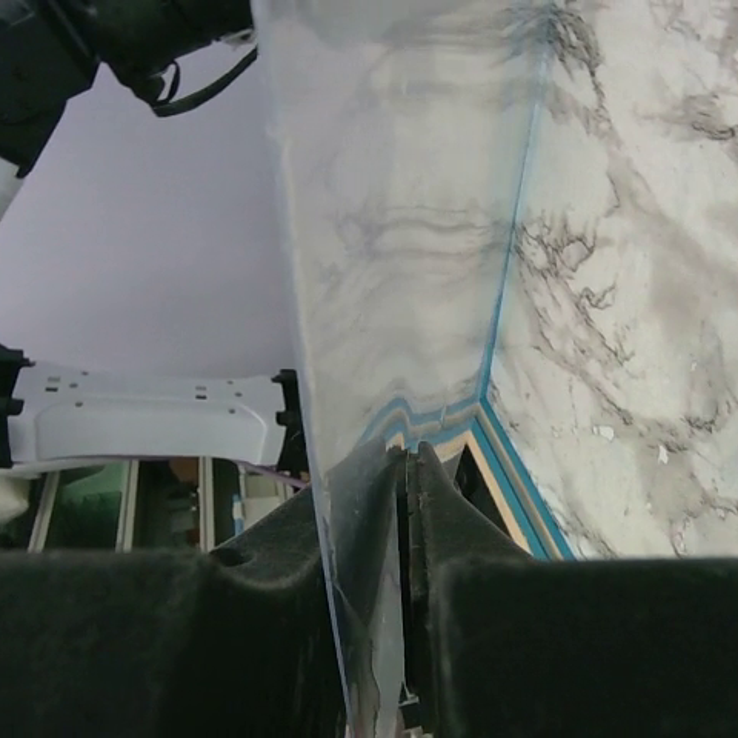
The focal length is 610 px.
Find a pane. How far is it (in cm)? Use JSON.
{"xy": [89, 492], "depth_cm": 264.2}
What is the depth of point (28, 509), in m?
2.493
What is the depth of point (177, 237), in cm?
69.6
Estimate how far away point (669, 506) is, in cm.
25.1
